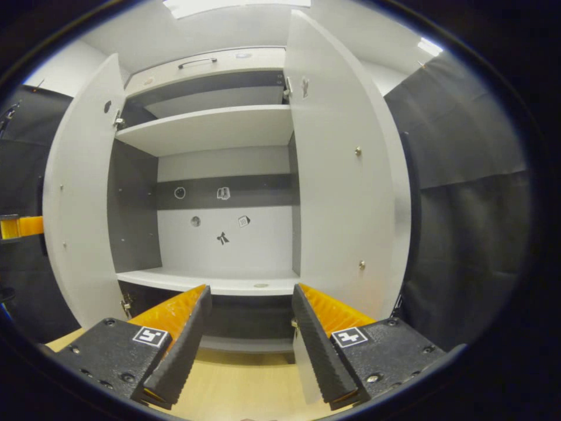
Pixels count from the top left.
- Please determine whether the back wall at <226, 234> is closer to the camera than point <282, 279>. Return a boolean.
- false
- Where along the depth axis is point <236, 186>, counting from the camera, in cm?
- 59.8 centimeters
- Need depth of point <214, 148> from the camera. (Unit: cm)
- 56.8 centimeters
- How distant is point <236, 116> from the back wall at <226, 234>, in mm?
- 413 millimeters
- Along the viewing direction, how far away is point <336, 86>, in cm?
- 13.8 centimeters
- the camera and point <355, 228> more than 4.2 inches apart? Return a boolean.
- true
